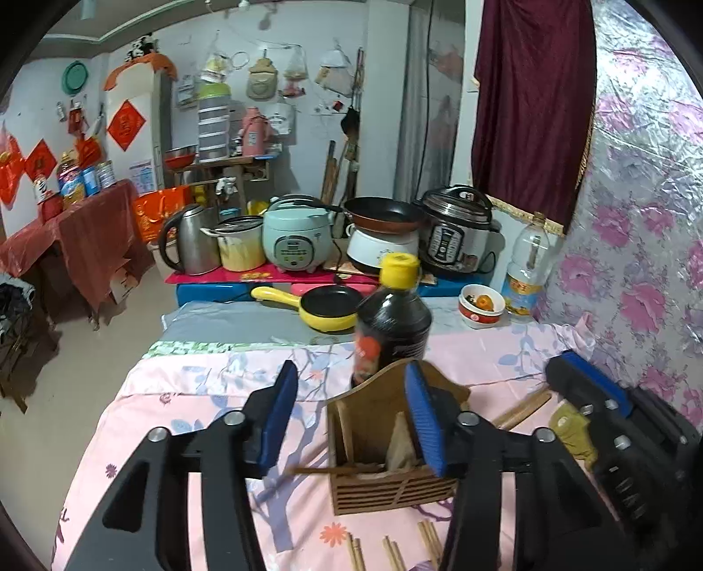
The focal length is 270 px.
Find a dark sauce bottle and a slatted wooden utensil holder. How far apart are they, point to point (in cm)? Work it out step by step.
Dark sauce bottle: pixel (394, 319), depth ≈ 23.6 cm
Slatted wooden utensil holder: pixel (369, 407), depth ≈ 23.4 cm
Difference across the image ≈ 8.3 cm
Depth difference = 23.6 - 23.4 = 0.2 cm
Distance = sqrt(difference across the image^2 + depth difference^2) = sqrt(8.3^2 + 0.2^2) = 8.3 cm
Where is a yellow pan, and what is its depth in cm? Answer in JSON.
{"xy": [325, 308], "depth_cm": 59.5}
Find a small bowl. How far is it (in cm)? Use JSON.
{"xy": [477, 318], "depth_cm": 57.0}
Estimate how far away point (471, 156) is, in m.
0.834
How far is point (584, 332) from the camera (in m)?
0.486
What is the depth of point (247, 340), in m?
0.542
